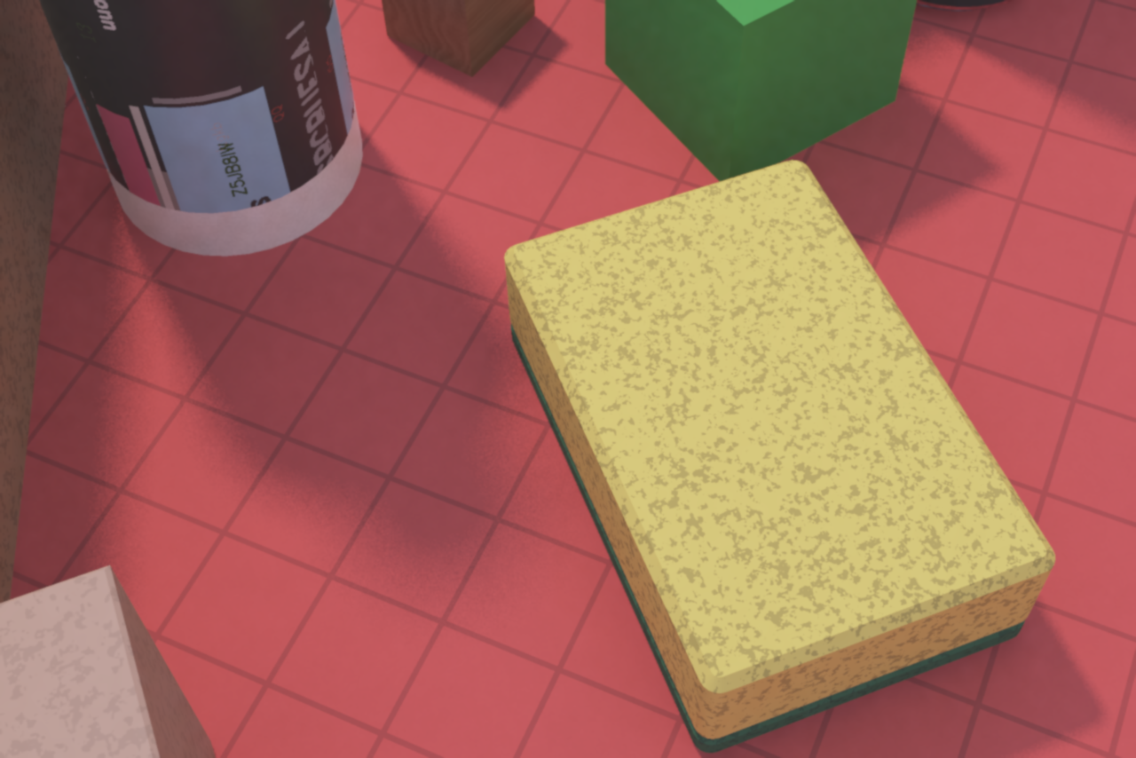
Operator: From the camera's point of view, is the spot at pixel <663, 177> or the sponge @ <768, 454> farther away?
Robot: spot at pixel <663, 177>
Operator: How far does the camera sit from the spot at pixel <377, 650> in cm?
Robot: 29.5
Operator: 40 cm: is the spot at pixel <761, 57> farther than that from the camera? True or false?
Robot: false
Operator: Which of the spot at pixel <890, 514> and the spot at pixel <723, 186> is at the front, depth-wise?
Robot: spot at pixel <890, 514>
